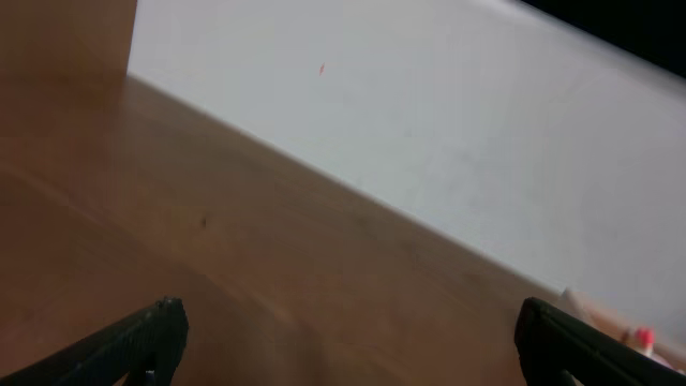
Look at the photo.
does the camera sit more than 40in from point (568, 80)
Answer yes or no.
no
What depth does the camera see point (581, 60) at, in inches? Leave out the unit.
19.7
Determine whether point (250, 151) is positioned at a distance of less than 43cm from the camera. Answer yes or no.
no
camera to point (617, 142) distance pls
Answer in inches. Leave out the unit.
20.6
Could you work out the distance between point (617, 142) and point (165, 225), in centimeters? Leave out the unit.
63.6
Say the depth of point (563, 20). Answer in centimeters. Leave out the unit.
50.5
